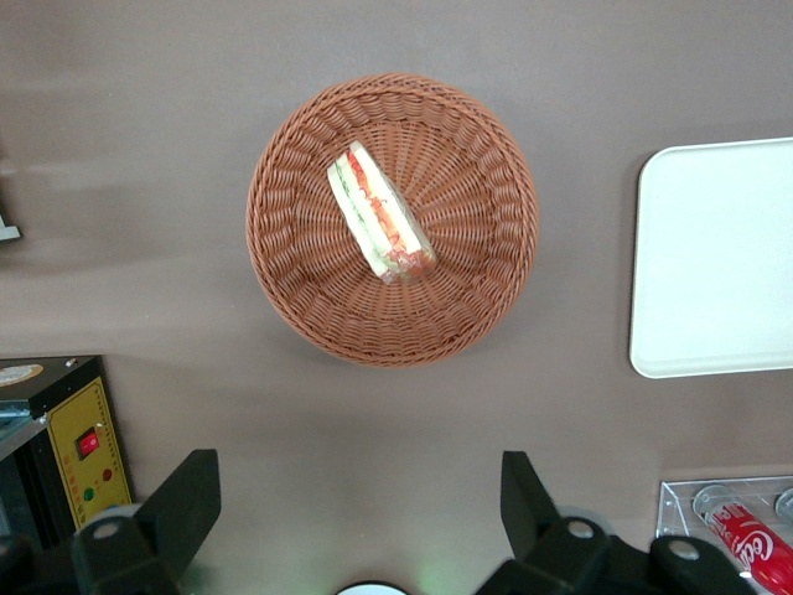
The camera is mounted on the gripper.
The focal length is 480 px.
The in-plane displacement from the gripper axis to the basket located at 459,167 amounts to 7.6cm right and 13.6cm up.
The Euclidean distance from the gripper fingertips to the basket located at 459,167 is 39.9cm.
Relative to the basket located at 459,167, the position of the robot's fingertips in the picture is lower.
